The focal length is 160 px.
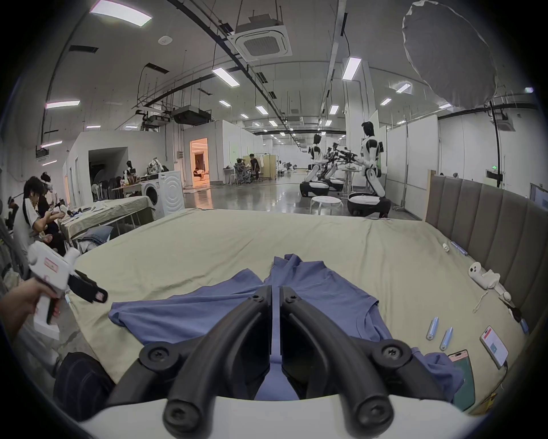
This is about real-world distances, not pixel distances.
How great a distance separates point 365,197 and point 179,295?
2.644m

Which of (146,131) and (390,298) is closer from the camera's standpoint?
(390,298)

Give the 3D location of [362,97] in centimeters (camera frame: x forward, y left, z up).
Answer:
(434.4, -329.6, 456.3)

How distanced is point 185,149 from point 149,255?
27.772ft

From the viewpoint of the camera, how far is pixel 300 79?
5.432 meters

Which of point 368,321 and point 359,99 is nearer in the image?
point 368,321

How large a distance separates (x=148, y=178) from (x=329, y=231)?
2.983 meters

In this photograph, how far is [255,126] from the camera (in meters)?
7.706

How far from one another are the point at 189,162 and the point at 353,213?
25.572 feet

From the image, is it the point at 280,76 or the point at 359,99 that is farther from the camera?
the point at 280,76

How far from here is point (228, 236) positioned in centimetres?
74.3

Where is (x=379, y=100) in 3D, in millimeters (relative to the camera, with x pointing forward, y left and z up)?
(5428, -5178, 5865)

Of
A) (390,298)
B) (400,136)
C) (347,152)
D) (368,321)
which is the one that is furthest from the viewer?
(400,136)

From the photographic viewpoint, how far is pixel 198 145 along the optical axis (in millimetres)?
7102

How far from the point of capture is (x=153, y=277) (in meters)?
0.419

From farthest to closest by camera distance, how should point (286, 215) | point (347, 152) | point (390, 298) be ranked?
point (347, 152), point (286, 215), point (390, 298)

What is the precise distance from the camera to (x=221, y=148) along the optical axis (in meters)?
6.782

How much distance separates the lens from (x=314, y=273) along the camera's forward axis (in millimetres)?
459

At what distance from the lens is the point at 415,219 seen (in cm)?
221.2

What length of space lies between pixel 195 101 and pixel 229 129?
94.71 inches

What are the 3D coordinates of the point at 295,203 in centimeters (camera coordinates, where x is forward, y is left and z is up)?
(351.1, -46.9, 35.7)

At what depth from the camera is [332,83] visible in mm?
5033

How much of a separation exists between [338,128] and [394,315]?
28.354 feet
